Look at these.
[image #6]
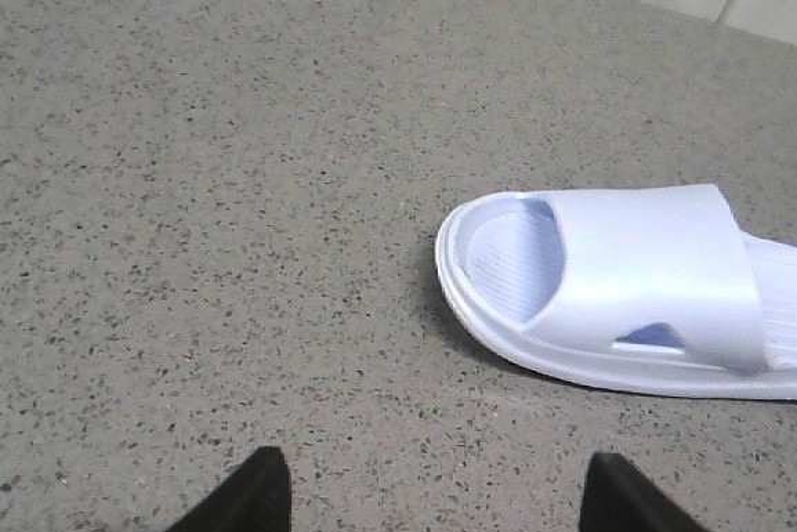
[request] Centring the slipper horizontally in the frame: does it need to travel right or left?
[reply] Left.
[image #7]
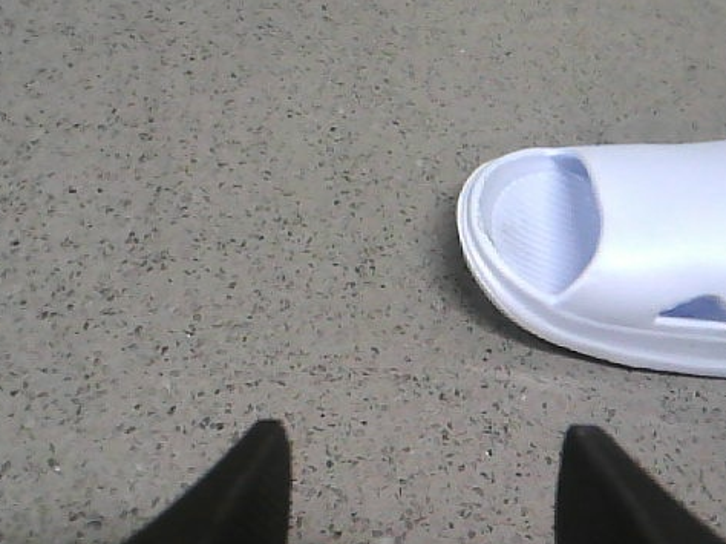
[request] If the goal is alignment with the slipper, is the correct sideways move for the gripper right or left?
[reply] Right.
